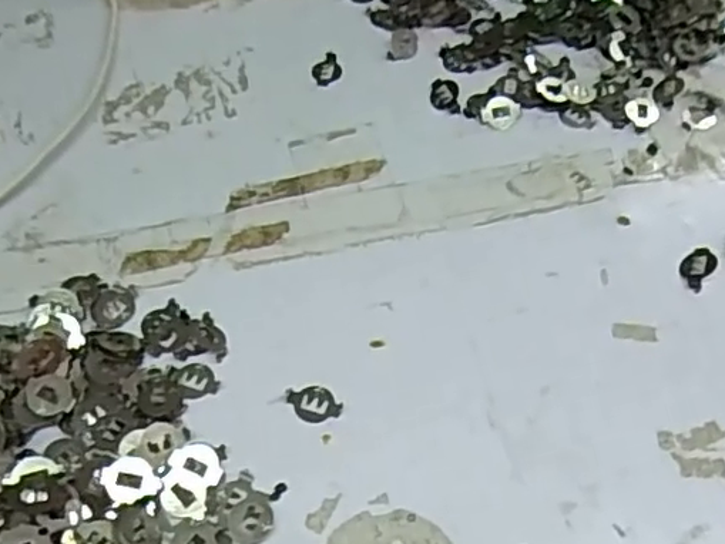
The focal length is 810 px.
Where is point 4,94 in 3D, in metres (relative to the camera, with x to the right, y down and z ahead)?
(-0.191, -0.095, 0.434)

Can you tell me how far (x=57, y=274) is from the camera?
1.196 feet

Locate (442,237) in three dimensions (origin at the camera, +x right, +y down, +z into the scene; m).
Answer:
(0.038, -0.017, 0.383)

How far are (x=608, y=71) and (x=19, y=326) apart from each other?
325 mm

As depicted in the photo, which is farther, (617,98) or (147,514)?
(617,98)

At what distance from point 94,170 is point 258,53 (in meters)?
0.11

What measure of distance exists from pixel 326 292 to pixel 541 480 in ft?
0.40

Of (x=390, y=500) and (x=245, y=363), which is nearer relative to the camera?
(x=390, y=500)

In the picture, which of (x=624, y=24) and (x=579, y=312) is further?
(x=624, y=24)

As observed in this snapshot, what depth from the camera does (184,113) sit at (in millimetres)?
427

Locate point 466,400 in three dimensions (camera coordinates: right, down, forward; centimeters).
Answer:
(4.3, 5.3, 33.5)

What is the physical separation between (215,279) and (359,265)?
0.215 feet

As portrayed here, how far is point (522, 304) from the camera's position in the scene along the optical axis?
361 millimetres

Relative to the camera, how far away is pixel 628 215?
388 millimetres

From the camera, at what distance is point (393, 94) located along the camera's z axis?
0.43 meters

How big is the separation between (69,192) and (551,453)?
10.08 inches

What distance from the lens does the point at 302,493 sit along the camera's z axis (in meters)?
0.31

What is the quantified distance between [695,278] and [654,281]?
1.8 centimetres

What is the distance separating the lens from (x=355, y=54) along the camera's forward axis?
0.45 metres

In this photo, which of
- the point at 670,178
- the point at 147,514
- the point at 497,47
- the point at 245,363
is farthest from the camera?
the point at 497,47

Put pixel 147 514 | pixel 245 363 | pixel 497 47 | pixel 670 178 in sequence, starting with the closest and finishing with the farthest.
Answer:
pixel 147 514 → pixel 245 363 → pixel 670 178 → pixel 497 47

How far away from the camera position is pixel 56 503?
0.29m

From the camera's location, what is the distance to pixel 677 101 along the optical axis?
42.8cm
